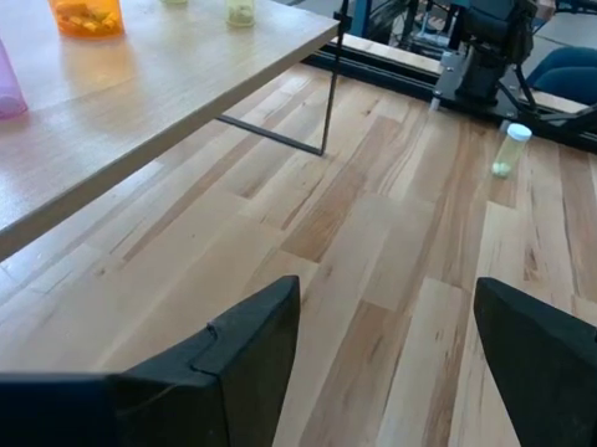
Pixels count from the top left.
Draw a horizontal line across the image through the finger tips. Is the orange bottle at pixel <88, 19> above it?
Yes.
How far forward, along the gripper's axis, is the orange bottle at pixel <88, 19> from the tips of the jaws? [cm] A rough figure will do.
Around 19 cm.
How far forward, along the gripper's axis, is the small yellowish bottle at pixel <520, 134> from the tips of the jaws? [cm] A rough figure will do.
Around 38 cm.
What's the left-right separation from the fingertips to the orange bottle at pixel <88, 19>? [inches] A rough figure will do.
Left 7 in.
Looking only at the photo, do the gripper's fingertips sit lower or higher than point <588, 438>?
Higher.
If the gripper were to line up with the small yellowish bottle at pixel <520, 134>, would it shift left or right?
Right.
